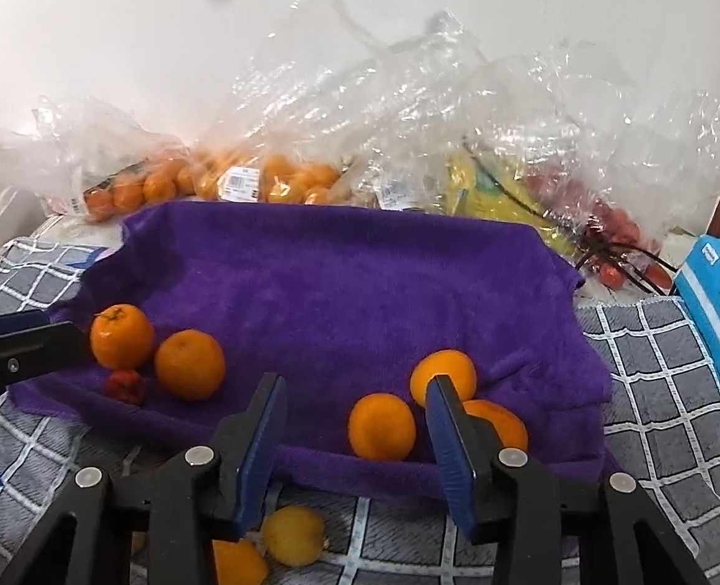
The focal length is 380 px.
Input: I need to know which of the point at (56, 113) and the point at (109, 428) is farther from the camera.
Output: point at (56, 113)
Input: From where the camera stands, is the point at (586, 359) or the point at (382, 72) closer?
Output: point at (586, 359)
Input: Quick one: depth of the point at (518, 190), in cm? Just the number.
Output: 30.2
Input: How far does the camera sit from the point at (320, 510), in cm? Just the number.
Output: 15.6
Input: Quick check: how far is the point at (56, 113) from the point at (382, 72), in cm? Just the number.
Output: 32.7
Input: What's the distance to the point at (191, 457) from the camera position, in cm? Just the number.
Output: 7.2
